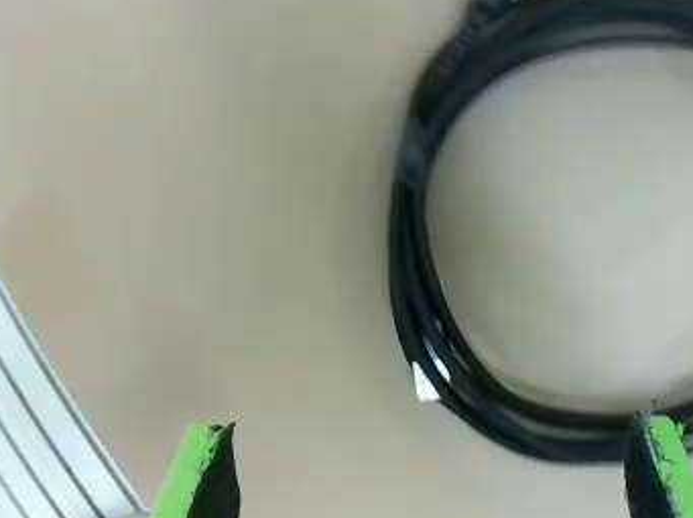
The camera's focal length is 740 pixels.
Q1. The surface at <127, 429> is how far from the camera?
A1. 282 mm

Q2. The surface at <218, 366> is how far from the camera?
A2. 271 mm

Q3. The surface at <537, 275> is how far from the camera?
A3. 247 mm

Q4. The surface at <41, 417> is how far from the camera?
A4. 452 mm

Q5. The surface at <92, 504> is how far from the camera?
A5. 455 mm

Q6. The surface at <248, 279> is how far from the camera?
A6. 265 mm

